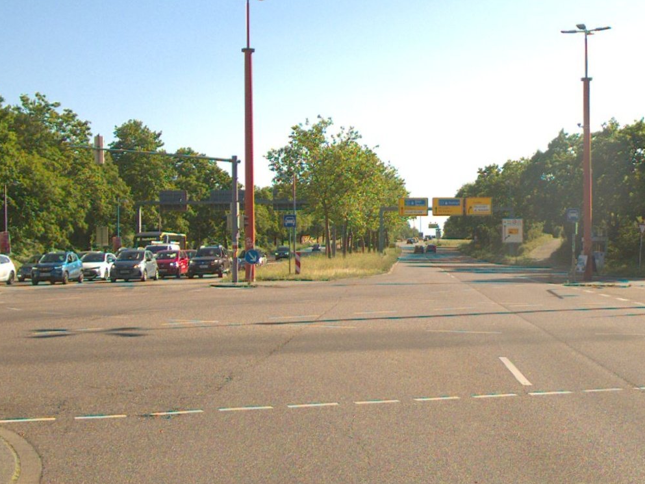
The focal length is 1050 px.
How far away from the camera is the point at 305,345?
56.1ft

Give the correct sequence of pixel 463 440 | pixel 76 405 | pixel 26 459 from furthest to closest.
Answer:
pixel 76 405 → pixel 463 440 → pixel 26 459

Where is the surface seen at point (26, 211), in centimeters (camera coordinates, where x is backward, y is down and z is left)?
(-7663, -207, 2099)

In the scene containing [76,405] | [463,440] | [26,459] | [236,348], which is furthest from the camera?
[236,348]

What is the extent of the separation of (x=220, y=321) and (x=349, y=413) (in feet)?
40.9

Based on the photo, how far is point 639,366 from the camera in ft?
46.0

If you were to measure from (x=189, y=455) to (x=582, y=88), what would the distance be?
49.2 metres

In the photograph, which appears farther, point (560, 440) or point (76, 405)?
point (76, 405)

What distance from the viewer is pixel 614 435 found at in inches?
349

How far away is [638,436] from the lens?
872 centimetres

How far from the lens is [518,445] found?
27.8ft

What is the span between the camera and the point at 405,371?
13501 millimetres

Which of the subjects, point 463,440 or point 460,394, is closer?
point 463,440

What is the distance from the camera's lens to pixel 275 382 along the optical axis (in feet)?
40.6

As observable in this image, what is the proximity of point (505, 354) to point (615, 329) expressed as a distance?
5334 millimetres

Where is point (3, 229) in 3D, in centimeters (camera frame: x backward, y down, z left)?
(-8031, -86, 2362)

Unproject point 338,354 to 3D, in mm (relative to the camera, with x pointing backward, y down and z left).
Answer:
(-15539, 1584, -231)

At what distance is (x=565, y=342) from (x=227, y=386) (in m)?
7.47

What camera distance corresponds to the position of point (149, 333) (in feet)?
63.6

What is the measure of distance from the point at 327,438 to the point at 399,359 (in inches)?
243

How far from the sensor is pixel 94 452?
27.5ft

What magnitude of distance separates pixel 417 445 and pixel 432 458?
0.63 m

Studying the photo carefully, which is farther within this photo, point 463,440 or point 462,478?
point 463,440
